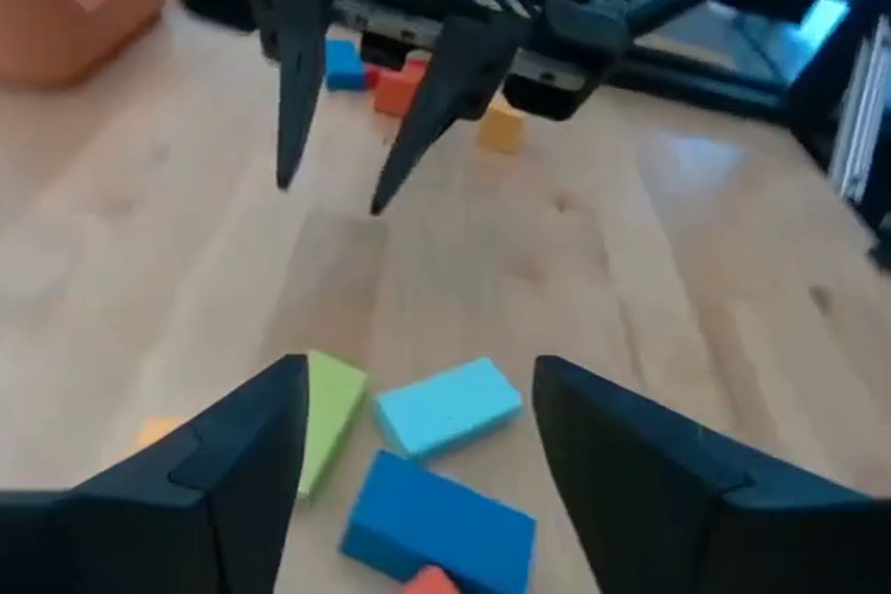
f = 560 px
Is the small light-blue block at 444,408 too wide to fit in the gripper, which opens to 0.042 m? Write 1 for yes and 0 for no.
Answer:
0
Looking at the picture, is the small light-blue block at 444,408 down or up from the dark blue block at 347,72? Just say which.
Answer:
down
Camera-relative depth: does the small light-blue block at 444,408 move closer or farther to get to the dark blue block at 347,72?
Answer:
farther
